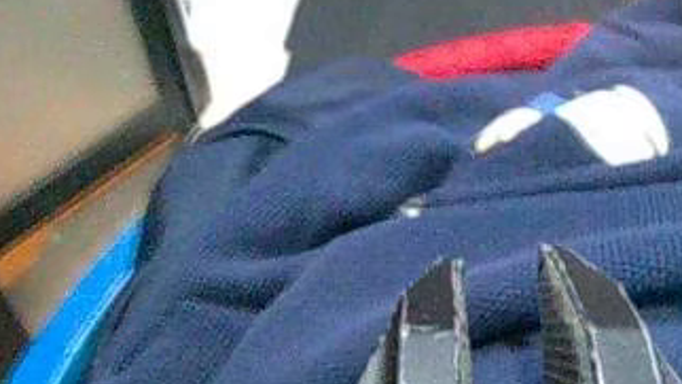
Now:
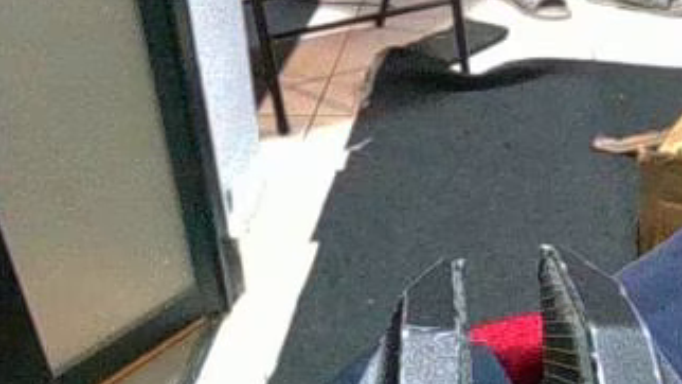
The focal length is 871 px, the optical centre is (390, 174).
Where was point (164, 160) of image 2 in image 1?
out of view
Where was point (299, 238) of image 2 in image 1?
[269, 48]
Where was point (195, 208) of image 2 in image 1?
[151, 19]
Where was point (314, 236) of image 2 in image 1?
[286, 46]
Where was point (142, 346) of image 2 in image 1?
[111, 166]
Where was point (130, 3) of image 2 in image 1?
out of view
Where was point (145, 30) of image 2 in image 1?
out of view
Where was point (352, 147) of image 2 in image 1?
out of view
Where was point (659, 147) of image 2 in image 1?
out of view
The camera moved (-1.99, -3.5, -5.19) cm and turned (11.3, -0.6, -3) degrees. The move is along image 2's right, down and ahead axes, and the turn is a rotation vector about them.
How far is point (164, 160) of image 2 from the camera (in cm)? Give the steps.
Same point in image 1: out of view, so can't triangulate
Estimated depth ≈ 102.1 cm
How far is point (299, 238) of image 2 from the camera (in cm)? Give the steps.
Same point in image 1: (269, 48)
Lens distortion: small
Corrected for the turn = (269, 48) rotated by (-11.3, 0.6, 3) degrees = (282, 215)
Parallax in y = 215 - 238 = -23 px
Pixels from centre = 215 - 174 = 41 px
Depth = (focal length · move down - pixels from centre · move ahead) / parallax = (871 · (-3.5) - 41 · (-5.19)) / (-23) = (-3048.5 - (-212.79)) / (-23) = -2835.71 / (-23) = 123.3 cm
